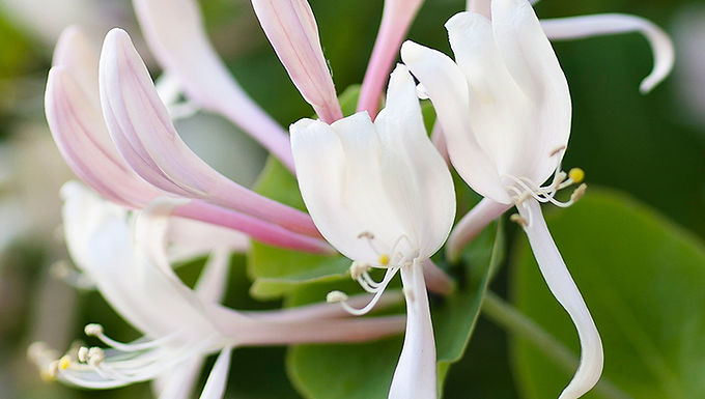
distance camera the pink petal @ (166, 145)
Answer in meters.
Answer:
About 0.142 m.
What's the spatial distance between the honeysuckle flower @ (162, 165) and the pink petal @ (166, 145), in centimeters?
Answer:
It comes to 0.2 cm.
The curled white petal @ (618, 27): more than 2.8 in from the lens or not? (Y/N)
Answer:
Y
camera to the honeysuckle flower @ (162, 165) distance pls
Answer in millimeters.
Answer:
About 142 mm from the camera.
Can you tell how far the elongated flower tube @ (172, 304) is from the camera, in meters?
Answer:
Maybe 0.160 m.
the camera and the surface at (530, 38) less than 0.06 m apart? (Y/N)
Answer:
N
